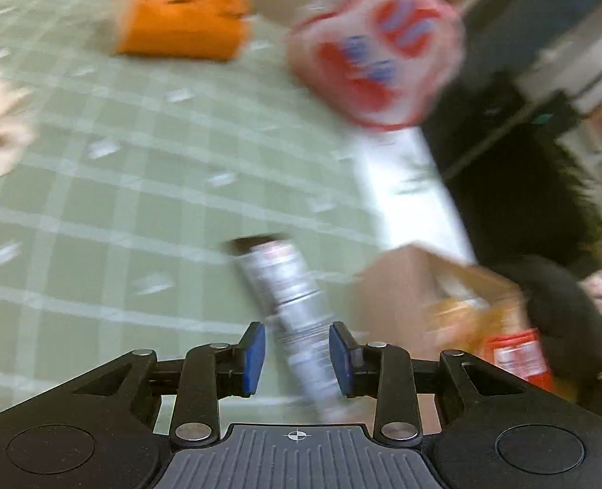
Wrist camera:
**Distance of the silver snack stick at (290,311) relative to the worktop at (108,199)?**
approx. 15.0 cm

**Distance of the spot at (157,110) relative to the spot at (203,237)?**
approx. 13.3 cm

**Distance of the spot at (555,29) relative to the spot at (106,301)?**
approx. 294.2 cm

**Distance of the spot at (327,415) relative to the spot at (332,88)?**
approx. 38.9 cm

